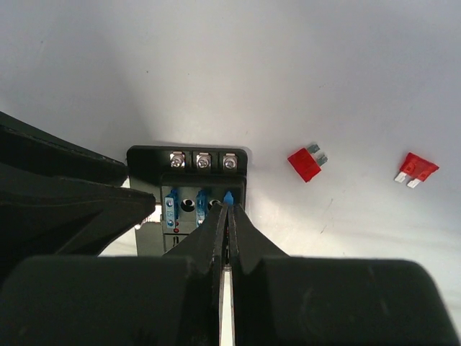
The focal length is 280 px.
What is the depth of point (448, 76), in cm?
14.9
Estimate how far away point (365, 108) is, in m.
0.156
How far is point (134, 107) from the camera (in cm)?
15.9
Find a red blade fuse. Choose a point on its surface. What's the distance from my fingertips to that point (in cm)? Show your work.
Where the fingertips would meet: pixel (221, 209), depth ≈ 14.9 cm
Red blade fuse: pixel (416, 167), depth ≈ 16.6 cm
Forward = object depth - fingertip depth = 16.6 - 14.9 = 1.7 cm
Right of the fingertips ≈ 11.5 cm
Down from the fingertips ≈ -2.2 cm
Total distance = √(forward² + right² + down²) = √(1.7² + 11.5² + (-2.2)²) = 11.8 cm
